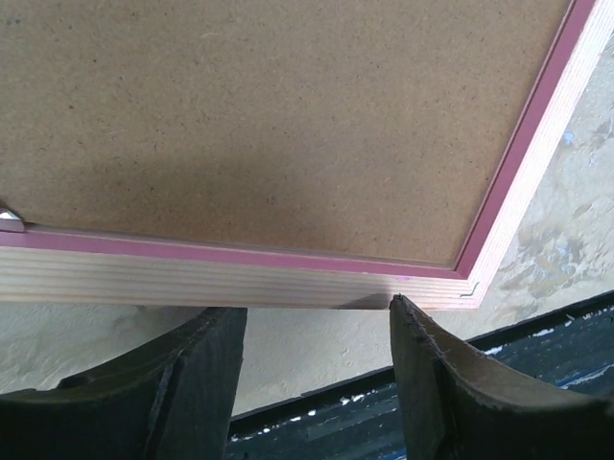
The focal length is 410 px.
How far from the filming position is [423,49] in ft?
0.407

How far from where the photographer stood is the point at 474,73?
0.442 ft

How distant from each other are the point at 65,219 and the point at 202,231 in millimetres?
35

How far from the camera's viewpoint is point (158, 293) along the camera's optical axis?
4.87 inches

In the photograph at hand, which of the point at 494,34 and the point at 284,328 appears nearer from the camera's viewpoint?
the point at 494,34

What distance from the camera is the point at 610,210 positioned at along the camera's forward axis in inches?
8.51

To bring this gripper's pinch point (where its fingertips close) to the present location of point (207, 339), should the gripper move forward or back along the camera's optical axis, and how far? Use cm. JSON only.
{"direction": "back", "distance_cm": 4.5}

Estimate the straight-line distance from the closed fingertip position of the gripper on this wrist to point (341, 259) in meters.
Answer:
0.017

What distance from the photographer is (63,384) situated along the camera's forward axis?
75mm

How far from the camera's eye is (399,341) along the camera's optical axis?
12.0 centimetres

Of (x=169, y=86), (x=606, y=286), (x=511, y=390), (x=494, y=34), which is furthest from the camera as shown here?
(x=606, y=286)

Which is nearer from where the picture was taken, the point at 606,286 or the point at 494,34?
the point at 494,34

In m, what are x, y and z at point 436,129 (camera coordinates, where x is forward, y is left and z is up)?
(0.139, -0.045, 0.035)

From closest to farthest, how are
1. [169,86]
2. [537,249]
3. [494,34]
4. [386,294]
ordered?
[169,86] → [494,34] → [386,294] → [537,249]

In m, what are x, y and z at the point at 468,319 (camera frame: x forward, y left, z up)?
(0.208, -0.085, -0.047)

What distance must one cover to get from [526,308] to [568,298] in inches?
1.44

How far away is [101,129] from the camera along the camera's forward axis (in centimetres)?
10.3

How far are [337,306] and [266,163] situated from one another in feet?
0.202

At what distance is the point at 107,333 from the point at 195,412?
5.8 centimetres

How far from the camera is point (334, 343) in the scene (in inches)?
7.03

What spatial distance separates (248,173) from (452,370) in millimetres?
77

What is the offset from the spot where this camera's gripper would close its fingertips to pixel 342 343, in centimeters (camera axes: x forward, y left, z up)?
(3.2, -1.2, -2.4)

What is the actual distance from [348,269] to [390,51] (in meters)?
0.073

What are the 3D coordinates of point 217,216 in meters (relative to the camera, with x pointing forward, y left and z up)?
(0.125, 0.026, 0.004)

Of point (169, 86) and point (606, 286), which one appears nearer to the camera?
point (169, 86)

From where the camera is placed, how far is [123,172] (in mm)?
110

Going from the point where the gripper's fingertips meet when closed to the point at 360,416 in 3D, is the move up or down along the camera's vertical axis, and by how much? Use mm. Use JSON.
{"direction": "down", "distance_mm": 73}
